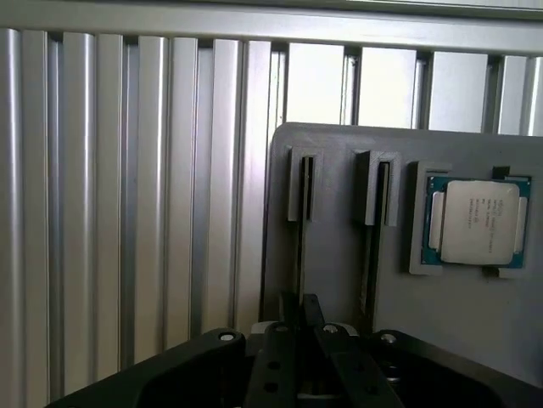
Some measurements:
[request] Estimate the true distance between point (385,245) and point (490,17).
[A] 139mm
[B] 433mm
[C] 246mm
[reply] A
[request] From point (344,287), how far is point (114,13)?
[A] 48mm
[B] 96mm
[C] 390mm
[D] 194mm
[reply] D
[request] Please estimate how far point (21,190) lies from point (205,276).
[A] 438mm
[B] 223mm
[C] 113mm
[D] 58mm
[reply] C
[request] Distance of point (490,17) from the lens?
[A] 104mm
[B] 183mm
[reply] B
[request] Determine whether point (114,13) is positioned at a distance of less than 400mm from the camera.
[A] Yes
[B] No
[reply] A
